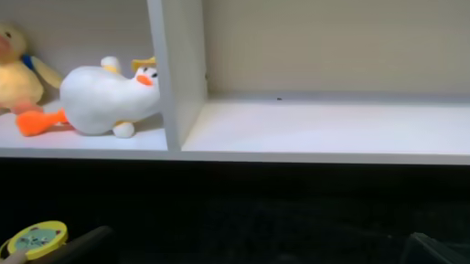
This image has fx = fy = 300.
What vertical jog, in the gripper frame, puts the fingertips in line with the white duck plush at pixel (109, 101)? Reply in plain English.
The TCP, moving up or down in the gripper's own frame to center on the white duck plush at pixel (109, 101), needs to go 3.2 cm down.

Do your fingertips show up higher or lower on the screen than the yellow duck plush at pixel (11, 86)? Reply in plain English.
In the photo, the fingertips appear lower than the yellow duck plush at pixel (11, 86).

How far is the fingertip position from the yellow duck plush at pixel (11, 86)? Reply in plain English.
From the fingertips, the distance to the yellow duck plush at pixel (11, 86) comes to 41.1 cm.

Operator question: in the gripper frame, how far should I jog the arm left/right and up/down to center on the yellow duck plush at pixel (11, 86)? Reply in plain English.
In the gripper's frame, pointing the fingers straight at the yellow duck plush at pixel (11, 86) calls for a shift of 30.7 cm left and 3.7 cm down.

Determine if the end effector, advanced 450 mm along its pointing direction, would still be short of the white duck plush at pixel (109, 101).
no

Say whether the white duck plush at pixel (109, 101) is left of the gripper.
yes

